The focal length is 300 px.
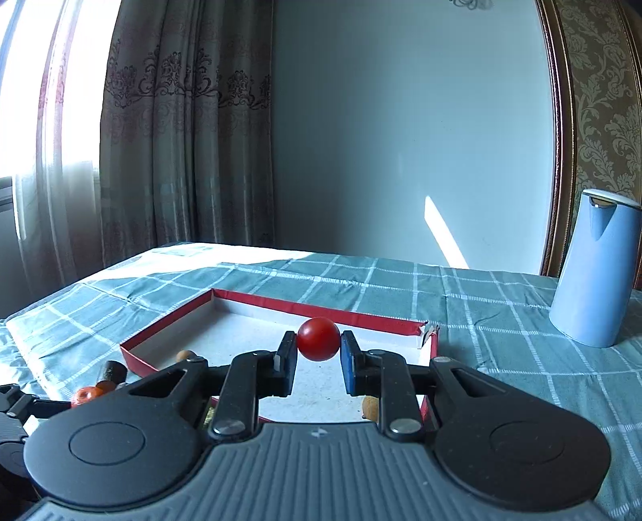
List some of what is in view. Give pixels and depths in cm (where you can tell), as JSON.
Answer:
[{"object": "red tray", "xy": [321, 311]}, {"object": "blue kettle", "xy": [594, 273]}, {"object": "red cherry tomato", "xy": [317, 339], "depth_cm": 11.9}]

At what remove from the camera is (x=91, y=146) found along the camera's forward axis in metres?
0.72

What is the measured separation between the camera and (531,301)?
458 mm

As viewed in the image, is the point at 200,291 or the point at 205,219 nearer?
the point at 200,291

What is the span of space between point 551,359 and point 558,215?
67.4 cm

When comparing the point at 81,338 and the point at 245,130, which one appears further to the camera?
the point at 245,130

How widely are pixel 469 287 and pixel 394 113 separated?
821 millimetres

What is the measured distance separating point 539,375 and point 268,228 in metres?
1.34

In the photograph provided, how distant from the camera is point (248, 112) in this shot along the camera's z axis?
122.4 centimetres

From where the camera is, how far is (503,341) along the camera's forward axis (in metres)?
0.35

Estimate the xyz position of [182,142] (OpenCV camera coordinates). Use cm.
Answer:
(-49.7, -45.8, 95.9)

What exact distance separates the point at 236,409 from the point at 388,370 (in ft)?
0.15

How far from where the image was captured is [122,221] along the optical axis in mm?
911

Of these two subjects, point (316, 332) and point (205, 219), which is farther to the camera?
point (205, 219)

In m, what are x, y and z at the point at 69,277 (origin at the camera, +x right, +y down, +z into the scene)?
(-0.802, 0.036, 0.725)

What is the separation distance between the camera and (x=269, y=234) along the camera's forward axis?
4.863ft

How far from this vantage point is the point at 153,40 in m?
0.73

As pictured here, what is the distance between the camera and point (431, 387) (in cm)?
8.3
